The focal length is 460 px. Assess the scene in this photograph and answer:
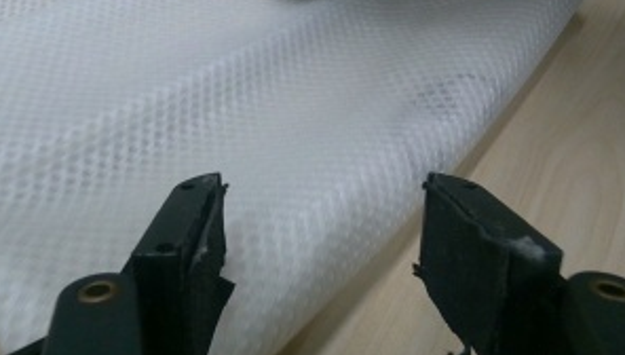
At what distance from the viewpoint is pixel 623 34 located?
0.260m

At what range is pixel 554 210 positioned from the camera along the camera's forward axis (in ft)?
0.595

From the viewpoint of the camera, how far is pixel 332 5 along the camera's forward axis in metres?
0.228

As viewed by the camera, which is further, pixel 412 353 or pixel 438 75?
pixel 438 75

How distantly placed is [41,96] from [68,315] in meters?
0.141

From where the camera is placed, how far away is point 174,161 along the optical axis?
0.542 feet

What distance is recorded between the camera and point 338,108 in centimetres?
18.7

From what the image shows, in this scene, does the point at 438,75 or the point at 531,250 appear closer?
the point at 531,250

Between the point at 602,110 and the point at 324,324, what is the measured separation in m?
0.171

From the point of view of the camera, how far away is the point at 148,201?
0.494 feet

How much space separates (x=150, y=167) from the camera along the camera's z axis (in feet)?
0.531

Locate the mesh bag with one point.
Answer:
(159,81)

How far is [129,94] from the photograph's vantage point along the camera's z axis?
0.177m

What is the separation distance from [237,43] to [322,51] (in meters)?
0.038

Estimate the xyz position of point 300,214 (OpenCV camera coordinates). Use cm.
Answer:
(-0.3, 1.0, 12.7)

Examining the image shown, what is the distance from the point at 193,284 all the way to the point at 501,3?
0.725 feet

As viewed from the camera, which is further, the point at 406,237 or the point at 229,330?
the point at 406,237

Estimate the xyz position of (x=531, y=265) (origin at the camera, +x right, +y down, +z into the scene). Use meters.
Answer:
(0.033, 0.013, 0.072)
